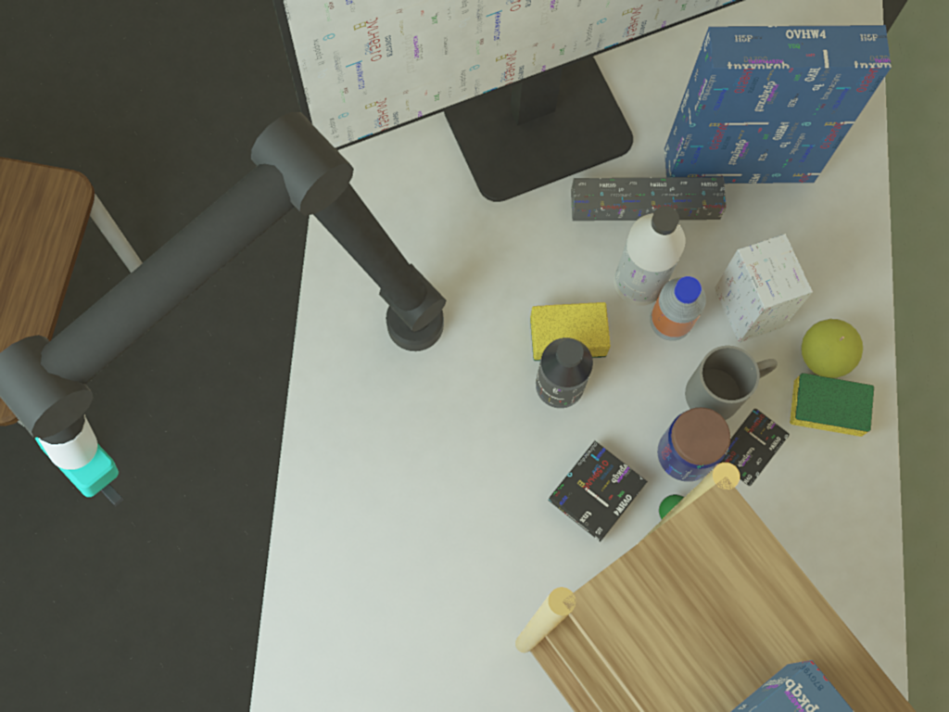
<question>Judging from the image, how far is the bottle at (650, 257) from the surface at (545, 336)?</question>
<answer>0.17 m.</answer>
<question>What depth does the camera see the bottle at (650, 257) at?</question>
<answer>1.37 m.</answer>
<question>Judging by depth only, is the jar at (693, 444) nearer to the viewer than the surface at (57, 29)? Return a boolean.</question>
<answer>True</answer>
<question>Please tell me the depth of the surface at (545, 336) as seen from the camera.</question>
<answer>1.46 m.</answer>
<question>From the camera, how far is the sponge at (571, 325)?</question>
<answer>1.46 m.</answer>
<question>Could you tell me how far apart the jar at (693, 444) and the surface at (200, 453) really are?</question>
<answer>1.23 m.</answer>
